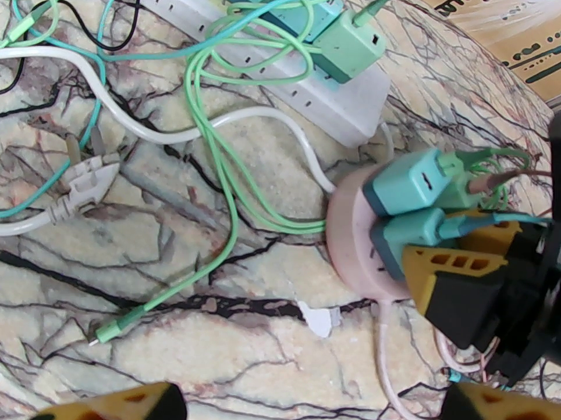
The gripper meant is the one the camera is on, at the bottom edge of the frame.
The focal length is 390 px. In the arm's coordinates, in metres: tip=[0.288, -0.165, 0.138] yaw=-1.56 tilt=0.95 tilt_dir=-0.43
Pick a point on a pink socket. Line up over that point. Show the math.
Pink socket: pixel (350, 219)
Going straight down, the gripper lands at: (175, 364)
Error right in the picture ~ 0.098 m
Error up in the picture ~ 0.093 m
Picture right, in the arm's axes = (cos(yaw), sin(yaw)) = (cos(-1.56), sin(-1.56)) = (0.011, -1.000)
Picture up, in the arm's axes = (-sin(yaw), cos(yaw)) = (1.000, 0.011)
Move = error right * picture right + error up * picture up = 0.098 * (0.011, -1.000) + 0.093 * (1.000, 0.011) = (0.094, -0.097) m
Goal = tip + move = (0.288, -0.165) + (0.094, -0.097) = (0.382, -0.262) m
Length of the move = sqrt(0.094**2 + (-0.097)**2) = 0.135 m
Lined up to begin with (within 0.02 m)? 0.135 >= 0.02, so no
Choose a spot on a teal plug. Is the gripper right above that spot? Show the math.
Teal plug: pixel (350, 48)
Going straight down, the gripper lands at: (175, 364)
Error right in the picture ~ 0.078 m
Error up in the picture ~ 0.203 m
Picture right, in the arm's axes = (cos(yaw), sin(yaw)) = (cos(-1.56), sin(-1.56)) = (0.011, -1.000)
Picture up, in the arm's axes = (-sin(yaw), cos(yaw)) = (1.000, 0.011)
Move = error right * picture right + error up * picture up = 0.078 * (0.011, -1.000) + 0.203 * (1.000, 0.011) = (0.204, -0.076) m
Goal = tip + move = (0.288, -0.165) + (0.204, -0.076) = (0.492, -0.241) m
Length of the move = sqrt(0.204**2 + (-0.076)**2) = 0.218 m
Lined up (within 0.02 m)? 0.218 >= 0.02, so no
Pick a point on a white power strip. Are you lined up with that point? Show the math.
White power strip: pixel (347, 110)
Going straight down, the gripper lands at: (175, 364)
Error right in the picture ~ 0.100 m
Error up in the picture ~ 0.178 m
Picture right, in the arm's axes = (cos(yaw), sin(yaw)) = (cos(-1.56), sin(-1.56)) = (0.011, -1.000)
Picture up, in the arm's axes = (-sin(yaw), cos(yaw)) = (1.000, 0.011)
Move = error right * picture right + error up * picture up = 0.100 * (0.011, -1.000) + 0.178 * (1.000, 0.011) = (0.179, -0.098) m
Goal = tip + move = (0.288, -0.165) + (0.179, -0.098) = (0.467, -0.263) m
Length of the move = sqrt(0.179**2 + (-0.098)**2) = 0.204 m
Lined up (within 0.02 m)? 0.204 >= 0.02, so no
